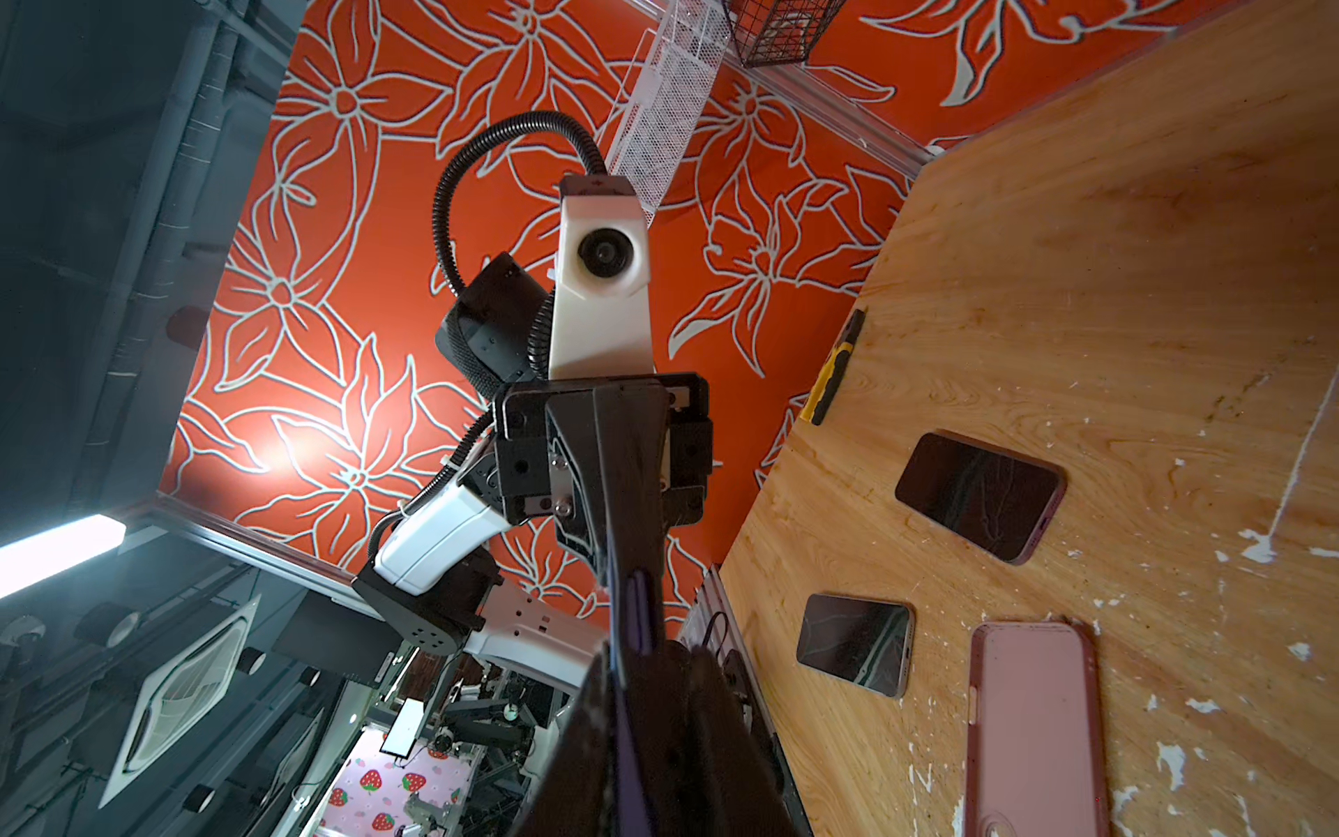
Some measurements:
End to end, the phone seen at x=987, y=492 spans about 14cm.
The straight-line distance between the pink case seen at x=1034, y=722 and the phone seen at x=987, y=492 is 15cm.
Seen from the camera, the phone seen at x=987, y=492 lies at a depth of 37cm.
